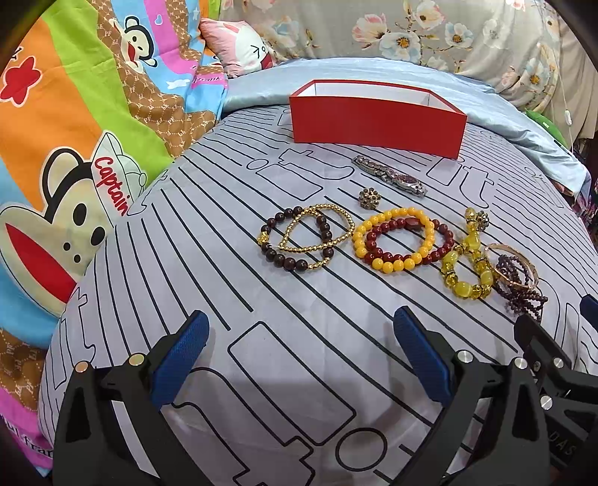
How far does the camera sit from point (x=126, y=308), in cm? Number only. 13.7
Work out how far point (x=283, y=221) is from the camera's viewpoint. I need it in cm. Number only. 18.6
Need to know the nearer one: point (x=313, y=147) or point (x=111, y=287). point (x=111, y=287)
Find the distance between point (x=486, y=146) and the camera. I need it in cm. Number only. 27.5
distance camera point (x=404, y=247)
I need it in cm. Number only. 15.8
